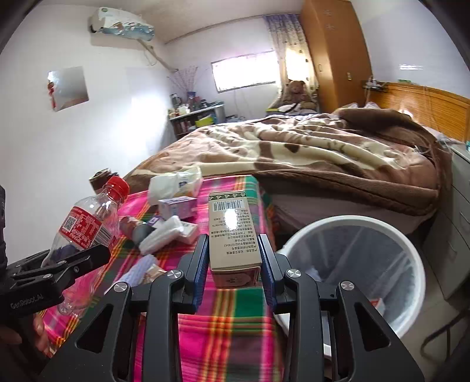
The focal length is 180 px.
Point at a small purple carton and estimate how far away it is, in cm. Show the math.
Pixel: (183, 207)
Edges: (158, 210), (196, 205)
Apparent span = sqrt((196 - 158)**2 + (210 - 205)**2) = 38 px
Real span ~ 8.0 cm
Depth = focal length * real span / apparent span = 180 * 8.0 / 38 = 37.9 cm
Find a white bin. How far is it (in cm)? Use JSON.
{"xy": [359, 249], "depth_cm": 26.9}
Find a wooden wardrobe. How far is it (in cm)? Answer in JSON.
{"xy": [343, 83], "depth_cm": 136.3}
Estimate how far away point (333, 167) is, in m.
0.559
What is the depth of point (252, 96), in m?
2.391
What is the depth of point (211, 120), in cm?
228.0
